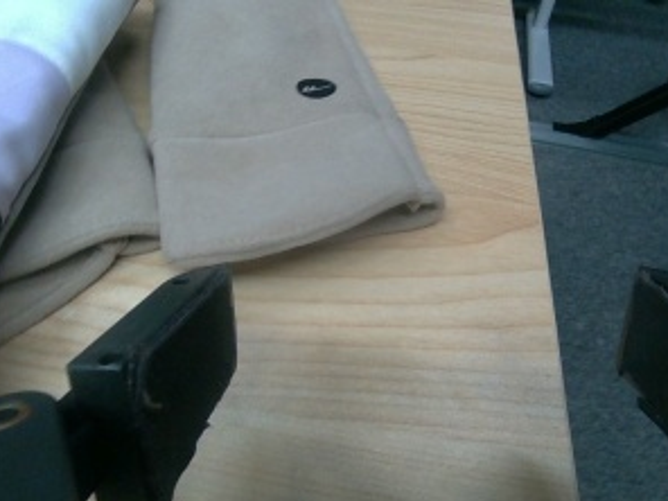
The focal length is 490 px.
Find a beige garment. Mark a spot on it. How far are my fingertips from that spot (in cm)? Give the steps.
Where the fingertips would meet: at (416, 308), depth ≈ 11.2 cm
Beige garment: at (287, 165), depth ≈ 15.2 cm
Forward = object depth - fingertip depth = 15.2 - 11.2 = 4.0 cm
Right of the fingertips ≈ -3.7 cm
Down from the fingertips ≈ -4.1 cm
Distance = √(forward² + right² + down²) = √(4.0² + (-3.7)² + (-4.1)²) = 6.8 cm
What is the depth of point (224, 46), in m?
0.19
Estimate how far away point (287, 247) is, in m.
0.14
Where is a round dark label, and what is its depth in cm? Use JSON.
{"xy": [314, 89], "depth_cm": 18.0}
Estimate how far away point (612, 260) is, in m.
0.94
